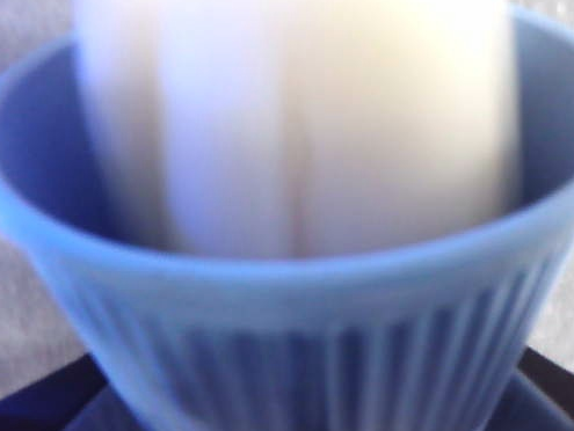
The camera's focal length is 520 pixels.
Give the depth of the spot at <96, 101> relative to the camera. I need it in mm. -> 97
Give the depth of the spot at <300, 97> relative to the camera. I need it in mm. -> 111
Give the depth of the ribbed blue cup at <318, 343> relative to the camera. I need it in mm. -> 51
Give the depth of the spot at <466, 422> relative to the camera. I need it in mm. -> 72
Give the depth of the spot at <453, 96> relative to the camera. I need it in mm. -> 106
